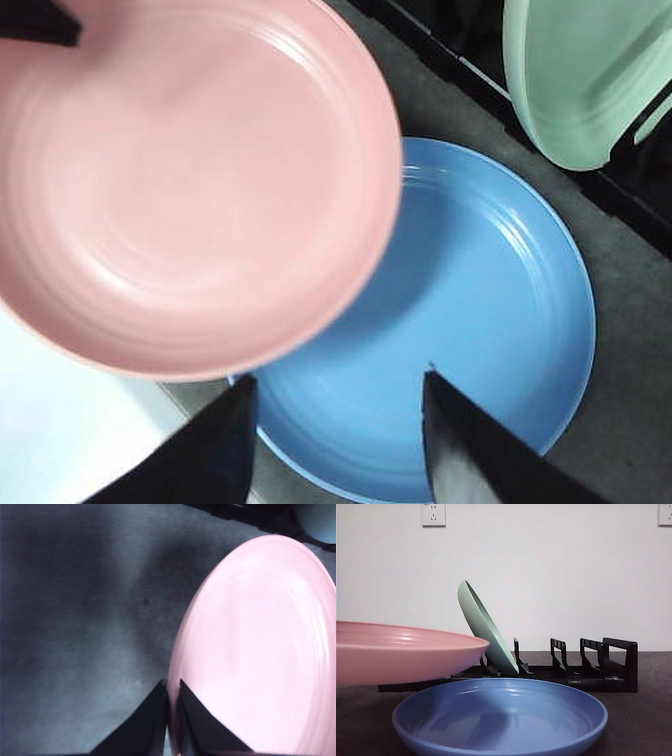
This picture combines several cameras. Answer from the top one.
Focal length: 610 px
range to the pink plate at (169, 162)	0.279 meters
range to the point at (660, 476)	0.320 meters
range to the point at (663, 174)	0.343 meters
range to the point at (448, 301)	0.344 meters
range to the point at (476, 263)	0.350 meters
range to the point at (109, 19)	0.264 meters
